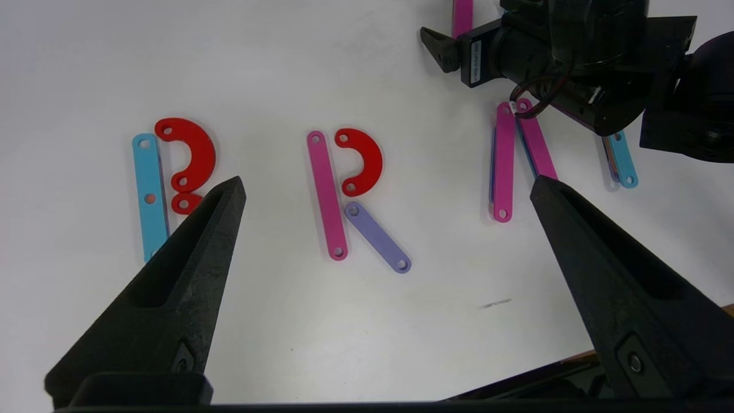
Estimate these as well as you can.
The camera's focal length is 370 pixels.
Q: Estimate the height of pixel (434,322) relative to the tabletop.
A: 0cm
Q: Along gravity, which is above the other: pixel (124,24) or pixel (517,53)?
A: pixel (517,53)
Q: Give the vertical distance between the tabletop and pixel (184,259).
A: 27cm
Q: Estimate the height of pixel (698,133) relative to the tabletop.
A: 16cm
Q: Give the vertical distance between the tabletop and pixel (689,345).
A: 30cm
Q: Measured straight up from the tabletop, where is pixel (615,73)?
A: 15cm
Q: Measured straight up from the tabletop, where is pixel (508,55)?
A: 8cm
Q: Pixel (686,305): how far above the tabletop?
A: 30cm
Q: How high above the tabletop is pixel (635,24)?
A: 17cm
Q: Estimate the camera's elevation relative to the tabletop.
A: 36cm
